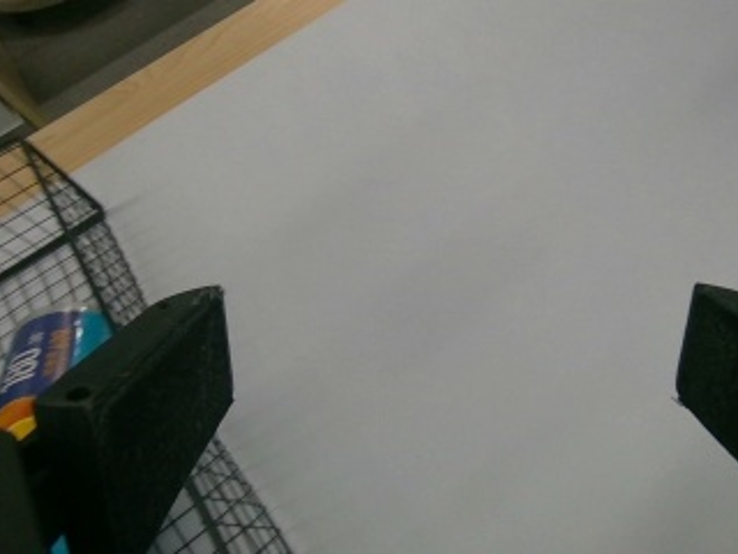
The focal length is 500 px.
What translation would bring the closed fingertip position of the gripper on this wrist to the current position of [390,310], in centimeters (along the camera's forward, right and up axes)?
(17.4, -0.4, -1.2)

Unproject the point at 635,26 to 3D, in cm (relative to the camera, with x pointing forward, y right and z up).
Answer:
(35.3, 19.5, 18.3)

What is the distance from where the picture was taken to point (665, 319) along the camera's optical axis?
0.25 metres

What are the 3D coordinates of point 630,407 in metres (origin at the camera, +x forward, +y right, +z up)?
(0.238, 0.129, -0.064)

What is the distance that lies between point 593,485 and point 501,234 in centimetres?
14.3

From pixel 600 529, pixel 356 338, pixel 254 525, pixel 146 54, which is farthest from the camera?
pixel 146 54

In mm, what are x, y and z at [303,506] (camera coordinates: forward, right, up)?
(249, -32, -113)

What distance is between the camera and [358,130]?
0.35 metres

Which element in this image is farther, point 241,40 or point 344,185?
point 241,40

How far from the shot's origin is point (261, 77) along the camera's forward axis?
398 mm

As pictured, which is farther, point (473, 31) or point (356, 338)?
point (473, 31)

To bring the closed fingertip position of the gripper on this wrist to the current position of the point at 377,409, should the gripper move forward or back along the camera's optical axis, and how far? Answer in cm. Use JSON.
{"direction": "forward", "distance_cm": 15.0}

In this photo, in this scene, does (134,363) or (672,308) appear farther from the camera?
(672,308)

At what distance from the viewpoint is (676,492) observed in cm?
21.7

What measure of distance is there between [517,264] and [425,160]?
0.318 feet

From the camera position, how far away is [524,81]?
1.138 feet

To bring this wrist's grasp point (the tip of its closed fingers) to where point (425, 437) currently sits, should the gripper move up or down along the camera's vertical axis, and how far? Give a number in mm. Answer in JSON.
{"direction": "down", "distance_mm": 74}

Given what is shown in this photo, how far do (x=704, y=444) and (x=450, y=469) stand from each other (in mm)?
120

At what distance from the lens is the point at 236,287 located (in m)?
0.31

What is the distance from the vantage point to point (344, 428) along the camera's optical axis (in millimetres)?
262

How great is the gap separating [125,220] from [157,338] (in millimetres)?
313

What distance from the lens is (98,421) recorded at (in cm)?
6.1

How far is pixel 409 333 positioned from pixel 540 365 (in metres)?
0.07

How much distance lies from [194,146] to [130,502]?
0.35 meters

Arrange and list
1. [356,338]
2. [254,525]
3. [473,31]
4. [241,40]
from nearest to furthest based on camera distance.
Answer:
[254,525]
[356,338]
[473,31]
[241,40]

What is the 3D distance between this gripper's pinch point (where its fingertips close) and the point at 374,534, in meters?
0.17

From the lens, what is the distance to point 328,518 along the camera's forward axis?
0.801ft
